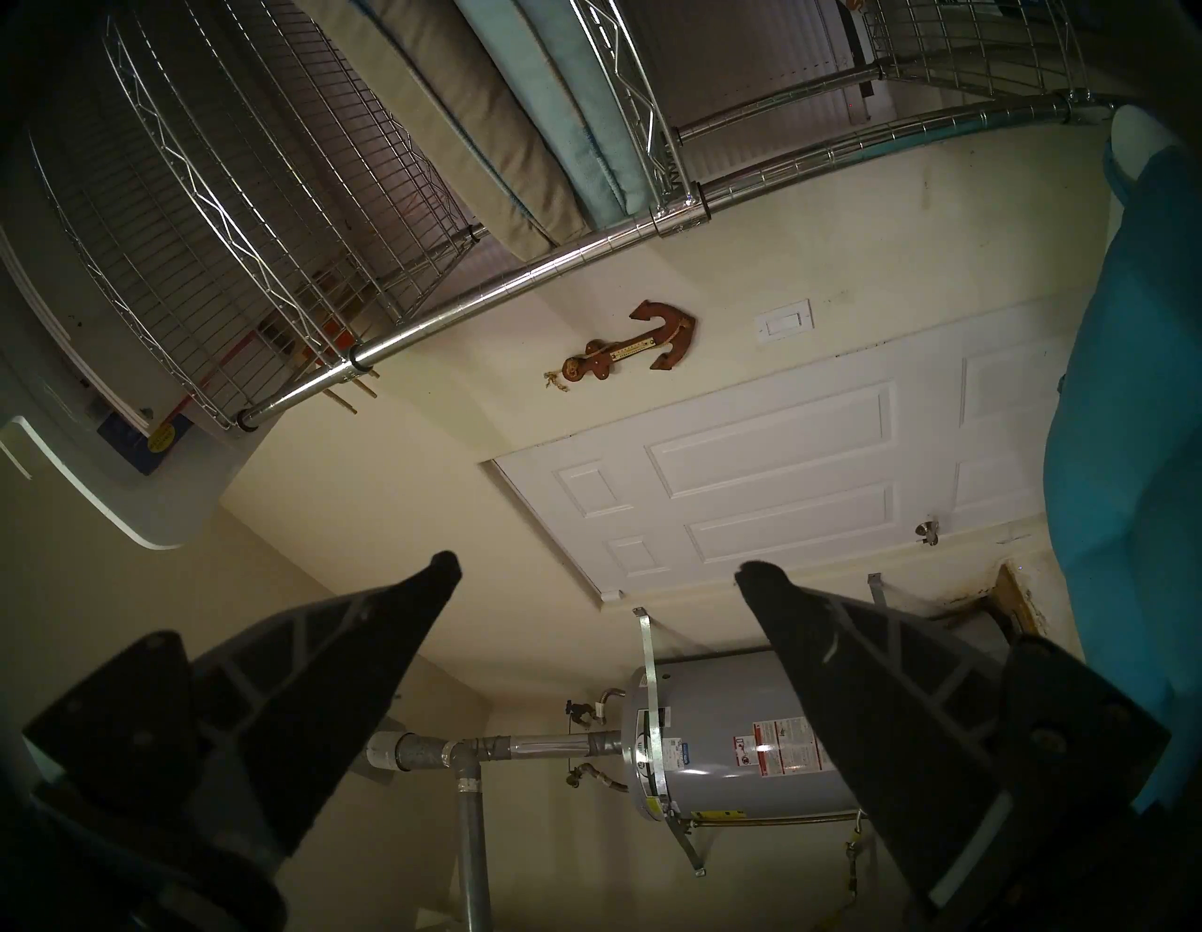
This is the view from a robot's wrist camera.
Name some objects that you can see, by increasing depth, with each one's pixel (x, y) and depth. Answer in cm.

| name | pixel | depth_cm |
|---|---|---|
| metal wire shelf | [608, 33] | 27.0 |
| light blue cushion | [555, 22] | 29.7 |
| gray metal pipe | [857, 146] | 29.8 |
| teal fabric | [544, 56] | 31.5 |
| beige cushion | [514, 186] | 39.2 |
| gray metal pipe | [845, 78] | 55.2 |
| gray metal pipe | [474, 233] | 87.6 |
| white light switch | [779, 323] | 92.4 |
| brown wooden anchor | [678, 329] | 93.2 |
| white door | [828, 460] | 120.0 |
| gray metal pipe | [475, 897] | 133.5 |
| gray water heater | [738, 742] | 148.4 |
| gray metal pipe | [412, 751] | 178.4 |

